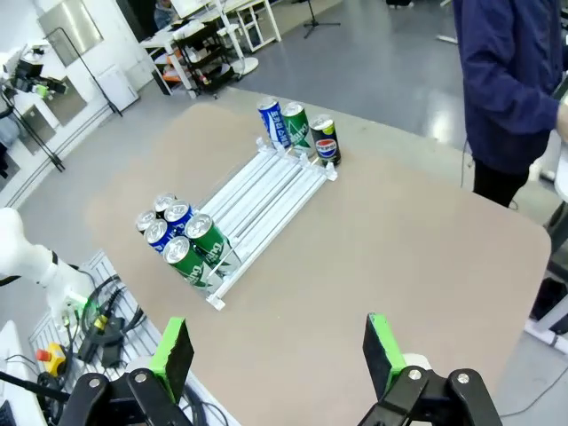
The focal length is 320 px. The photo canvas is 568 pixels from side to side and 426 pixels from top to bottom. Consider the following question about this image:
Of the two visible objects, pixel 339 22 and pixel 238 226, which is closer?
pixel 238 226

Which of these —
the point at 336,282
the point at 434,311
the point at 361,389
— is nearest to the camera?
the point at 361,389

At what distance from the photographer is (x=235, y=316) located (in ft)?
1.87

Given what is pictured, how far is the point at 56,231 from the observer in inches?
103.93

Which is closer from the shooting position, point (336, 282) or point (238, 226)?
point (336, 282)

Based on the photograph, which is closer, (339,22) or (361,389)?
(361,389)

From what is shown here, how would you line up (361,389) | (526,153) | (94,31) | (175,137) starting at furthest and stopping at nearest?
(94,31) > (175,137) > (526,153) > (361,389)

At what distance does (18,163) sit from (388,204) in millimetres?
4633

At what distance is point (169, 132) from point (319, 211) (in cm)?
69.3

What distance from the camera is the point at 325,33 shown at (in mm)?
3356

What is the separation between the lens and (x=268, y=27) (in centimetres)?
388.3

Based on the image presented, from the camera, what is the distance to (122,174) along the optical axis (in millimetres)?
995

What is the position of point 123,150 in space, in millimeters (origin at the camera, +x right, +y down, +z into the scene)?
(-1711, -748, 3073)

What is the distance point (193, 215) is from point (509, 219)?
1.977ft

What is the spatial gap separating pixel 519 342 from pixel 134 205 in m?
1.60

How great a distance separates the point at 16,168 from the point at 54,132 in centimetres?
73.5

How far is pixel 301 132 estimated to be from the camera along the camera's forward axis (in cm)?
70.5

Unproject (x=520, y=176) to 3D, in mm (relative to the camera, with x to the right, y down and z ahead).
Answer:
(711, -135, 785)

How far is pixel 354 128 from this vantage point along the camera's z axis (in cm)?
217.1

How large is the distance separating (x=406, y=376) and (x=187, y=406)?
27.34 inches

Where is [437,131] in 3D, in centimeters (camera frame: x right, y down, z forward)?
(101.8, -59.4, 192.9)

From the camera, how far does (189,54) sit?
2765mm

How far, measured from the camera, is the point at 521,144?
0.65 meters
